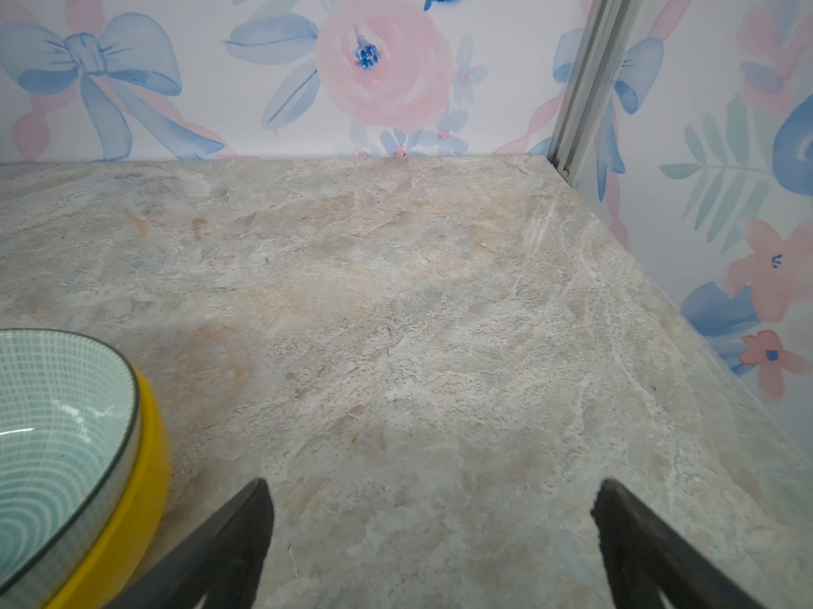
How far must I translate sideways so my jaws align with the pale teal bowl located at (40,421)?
A: right 6.6 inches
B: left 6.6 inches
=> B
How far away along the pointing direction is the yellow bowl located at (141,475) from the gripper fingertips? Use inches.
=> 0.6 inches
How far does the arm still need to advance before the fingertips are even with the pale teal bowl located at (40,421)?
A: 3.4 inches
B: 1.7 inches
=> B
